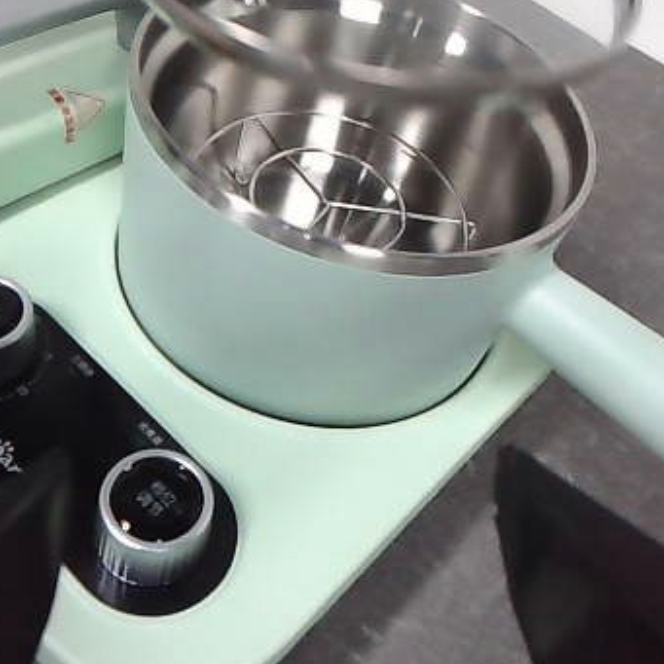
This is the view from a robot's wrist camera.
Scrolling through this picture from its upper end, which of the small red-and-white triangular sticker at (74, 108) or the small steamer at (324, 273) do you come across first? the small red-and-white triangular sticker
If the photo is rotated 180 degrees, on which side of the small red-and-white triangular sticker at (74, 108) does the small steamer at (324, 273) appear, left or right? left
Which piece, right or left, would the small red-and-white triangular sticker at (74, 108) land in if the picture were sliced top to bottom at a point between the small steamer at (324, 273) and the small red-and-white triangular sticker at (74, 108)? left
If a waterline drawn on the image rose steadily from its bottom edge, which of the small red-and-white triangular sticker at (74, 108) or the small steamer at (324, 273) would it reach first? the small steamer
